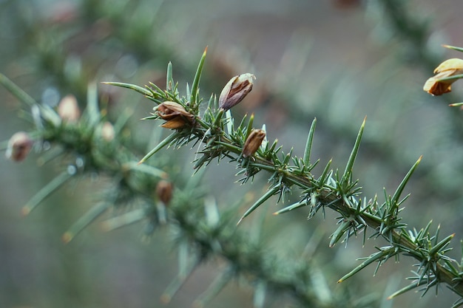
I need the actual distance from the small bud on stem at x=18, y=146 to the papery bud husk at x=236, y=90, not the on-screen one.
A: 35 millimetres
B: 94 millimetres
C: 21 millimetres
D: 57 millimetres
B
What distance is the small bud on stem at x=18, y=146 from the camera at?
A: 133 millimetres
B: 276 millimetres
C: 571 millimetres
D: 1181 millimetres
B
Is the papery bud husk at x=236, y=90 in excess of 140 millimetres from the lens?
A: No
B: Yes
B
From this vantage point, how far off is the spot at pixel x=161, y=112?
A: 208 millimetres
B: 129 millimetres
A
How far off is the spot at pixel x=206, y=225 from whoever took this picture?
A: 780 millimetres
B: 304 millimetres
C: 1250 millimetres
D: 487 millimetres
B
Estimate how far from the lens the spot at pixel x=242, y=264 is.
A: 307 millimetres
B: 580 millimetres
A
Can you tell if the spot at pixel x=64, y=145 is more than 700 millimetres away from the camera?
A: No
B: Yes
A
